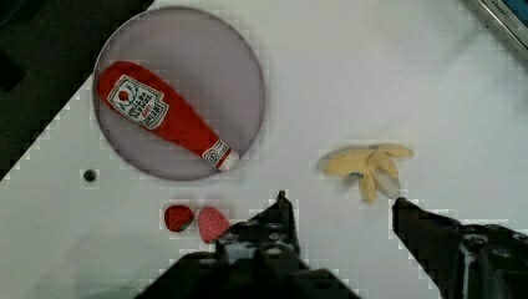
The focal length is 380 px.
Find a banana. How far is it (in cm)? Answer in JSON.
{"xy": [366, 167], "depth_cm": 57.6}
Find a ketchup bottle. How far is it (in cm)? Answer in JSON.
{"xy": [162, 115], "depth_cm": 51.7}
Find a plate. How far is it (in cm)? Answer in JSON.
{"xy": [233, 69], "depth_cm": 57.9}
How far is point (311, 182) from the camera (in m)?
0.581
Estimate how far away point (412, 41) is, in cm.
59.6
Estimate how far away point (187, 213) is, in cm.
56.2
